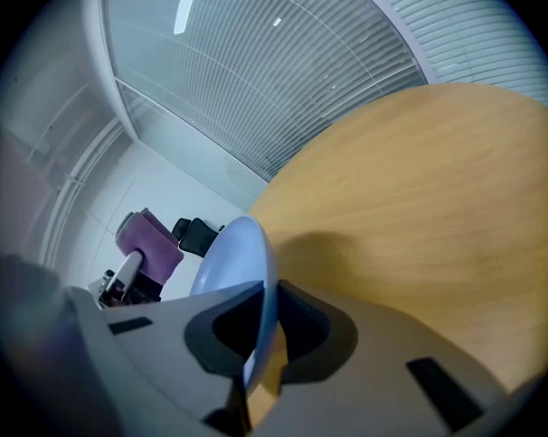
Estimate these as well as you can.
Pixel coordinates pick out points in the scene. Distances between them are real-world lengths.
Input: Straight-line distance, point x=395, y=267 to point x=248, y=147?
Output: 94.7 cm.
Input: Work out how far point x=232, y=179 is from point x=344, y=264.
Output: 134.3 cm.
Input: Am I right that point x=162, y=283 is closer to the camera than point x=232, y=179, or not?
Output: Yes.
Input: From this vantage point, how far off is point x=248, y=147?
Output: 83.9 cm.
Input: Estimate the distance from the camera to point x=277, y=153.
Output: 79.6 cm.
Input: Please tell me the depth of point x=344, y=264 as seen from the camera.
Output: 14.6 cm.
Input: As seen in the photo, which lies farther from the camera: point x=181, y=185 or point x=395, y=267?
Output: Point x=181, y=185.
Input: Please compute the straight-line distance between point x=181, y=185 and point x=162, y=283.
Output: 199.5 cm.
